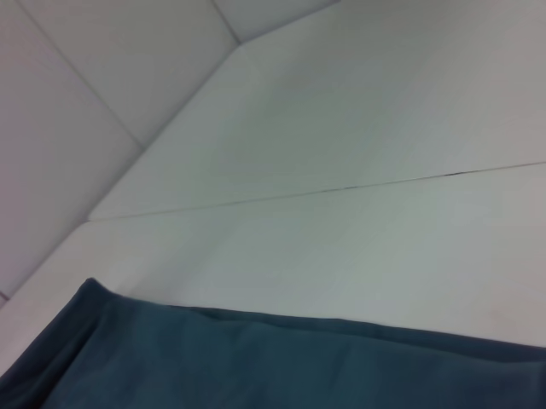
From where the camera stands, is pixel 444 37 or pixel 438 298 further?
pixel 444 37

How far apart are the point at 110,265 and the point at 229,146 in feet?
0.83

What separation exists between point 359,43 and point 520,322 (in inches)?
24.28

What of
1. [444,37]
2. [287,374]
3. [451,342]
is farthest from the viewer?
[444,37]

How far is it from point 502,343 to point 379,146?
11.63 inches

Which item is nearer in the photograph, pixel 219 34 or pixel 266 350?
pixel 266 350

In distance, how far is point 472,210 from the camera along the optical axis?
1.353 ft

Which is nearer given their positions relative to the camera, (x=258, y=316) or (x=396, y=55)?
(x=258, y=316)

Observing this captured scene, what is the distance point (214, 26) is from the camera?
48.58 inches

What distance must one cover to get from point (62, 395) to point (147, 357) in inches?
3.77

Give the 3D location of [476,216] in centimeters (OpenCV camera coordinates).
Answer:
(15.4, 0.8, 40.5)

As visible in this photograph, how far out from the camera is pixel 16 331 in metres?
0.74

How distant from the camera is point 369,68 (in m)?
0.74

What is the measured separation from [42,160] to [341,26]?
0.59 meters

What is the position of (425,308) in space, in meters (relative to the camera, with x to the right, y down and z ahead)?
(0.103, 0.072, 0.365)

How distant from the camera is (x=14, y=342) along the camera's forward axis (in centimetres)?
71.8

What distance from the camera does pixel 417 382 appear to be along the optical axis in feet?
1.05

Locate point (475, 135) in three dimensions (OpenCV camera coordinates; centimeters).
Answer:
(18.3, -6.6, 48.3)

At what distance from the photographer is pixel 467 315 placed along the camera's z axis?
0.34 m

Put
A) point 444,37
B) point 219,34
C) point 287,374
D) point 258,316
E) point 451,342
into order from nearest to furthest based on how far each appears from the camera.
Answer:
point 451,342 < point 287,374 < point 258,316 < point 444,37 < point 219,34

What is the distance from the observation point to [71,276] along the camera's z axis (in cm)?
77.7

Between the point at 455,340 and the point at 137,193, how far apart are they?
2.196 ft

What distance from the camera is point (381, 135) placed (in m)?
0.58
